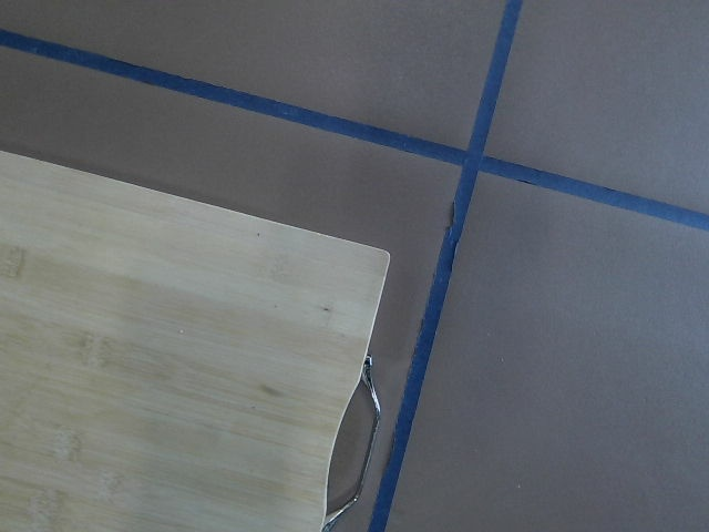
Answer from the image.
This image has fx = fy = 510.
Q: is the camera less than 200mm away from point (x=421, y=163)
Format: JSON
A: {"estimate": false}
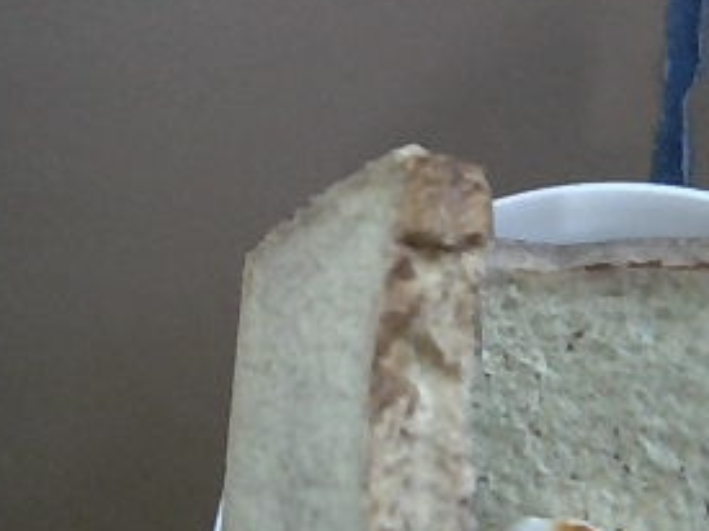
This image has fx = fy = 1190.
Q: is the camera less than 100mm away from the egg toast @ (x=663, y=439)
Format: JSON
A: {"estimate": false}
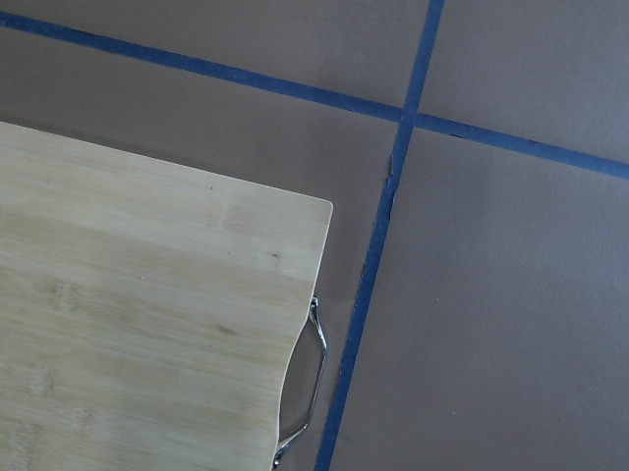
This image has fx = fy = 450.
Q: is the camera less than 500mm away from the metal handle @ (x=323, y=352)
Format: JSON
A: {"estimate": true}
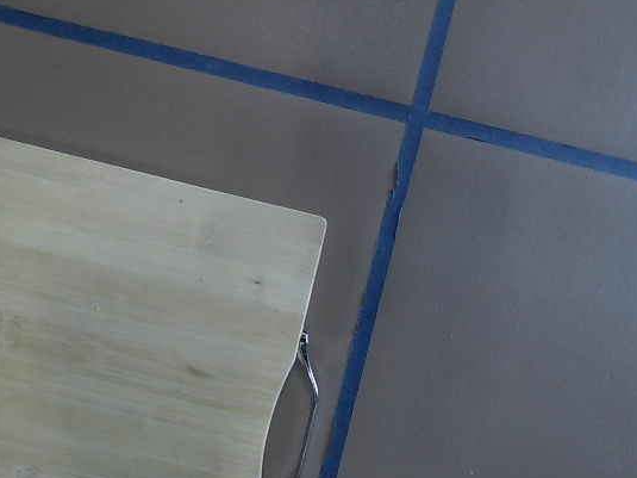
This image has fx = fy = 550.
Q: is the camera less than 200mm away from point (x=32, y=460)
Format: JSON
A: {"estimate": false}
